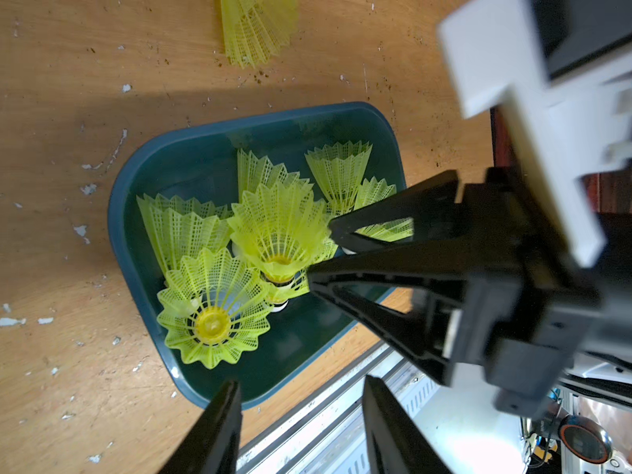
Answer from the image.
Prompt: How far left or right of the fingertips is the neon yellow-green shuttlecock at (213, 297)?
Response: Left 5.5 cm

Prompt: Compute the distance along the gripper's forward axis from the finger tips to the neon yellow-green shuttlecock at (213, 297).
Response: Approximately 8.1 cm

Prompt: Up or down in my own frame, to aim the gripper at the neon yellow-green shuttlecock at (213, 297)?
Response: Down

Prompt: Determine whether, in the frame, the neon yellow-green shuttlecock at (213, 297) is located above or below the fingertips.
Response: Above

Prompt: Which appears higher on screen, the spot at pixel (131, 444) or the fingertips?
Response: The fingertips

